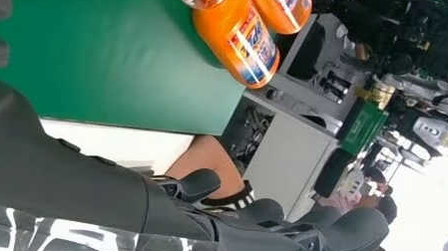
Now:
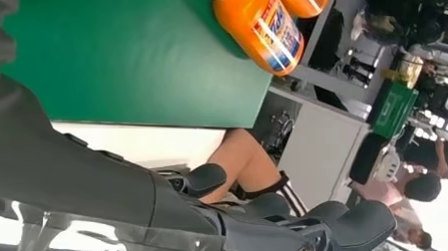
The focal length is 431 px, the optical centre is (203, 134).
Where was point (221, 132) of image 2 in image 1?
[188, 138]
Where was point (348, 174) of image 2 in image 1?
[313, 187]
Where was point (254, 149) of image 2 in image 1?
[221, 157]
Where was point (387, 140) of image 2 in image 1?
[354, 157]
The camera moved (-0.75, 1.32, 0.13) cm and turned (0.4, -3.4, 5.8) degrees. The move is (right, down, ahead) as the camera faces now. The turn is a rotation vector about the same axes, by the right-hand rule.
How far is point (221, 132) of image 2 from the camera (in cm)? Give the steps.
In image 1: (188, 138)
Lens distortion: small
Corrected for the turn = (188, 138) rotated by (-0.4, 3.4, -5.8) degrees = (214, 141)
Parallax in y = 141 - 132 = 9 px, too small to triangulate
Depth ~ 65.6 cm
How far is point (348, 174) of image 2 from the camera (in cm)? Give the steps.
In image 1: (313, 187)
Lens distortion: small
Corrected for the turn = (313, 187) rotated by (-0.4, 3.4, -5.8) degrees = (346, 178)
Parallax in y = 178 - 174 = 4 px, too small to triangulate
Depth ~ 160.9 cm
